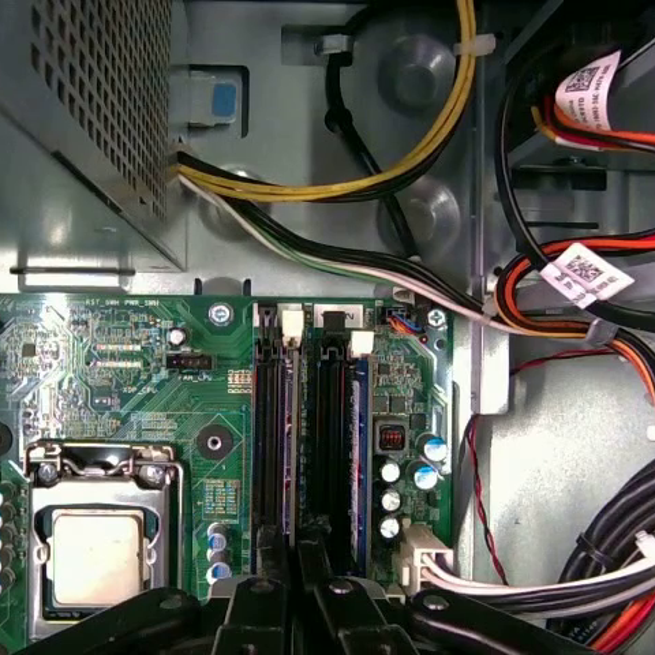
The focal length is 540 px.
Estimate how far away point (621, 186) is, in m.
0.19
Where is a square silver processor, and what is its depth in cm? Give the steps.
Position in the image: (96, 545)
Edges: (49, 558), (143, 558)
Apparent span = 143 - 49 = 94 px
Real span ≈ 3.1 cm
Distance = focal length · real span / apparent span = 540 · 3.1 / 94 = 17.8 cm
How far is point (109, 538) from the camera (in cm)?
17.6
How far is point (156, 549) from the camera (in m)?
0.18
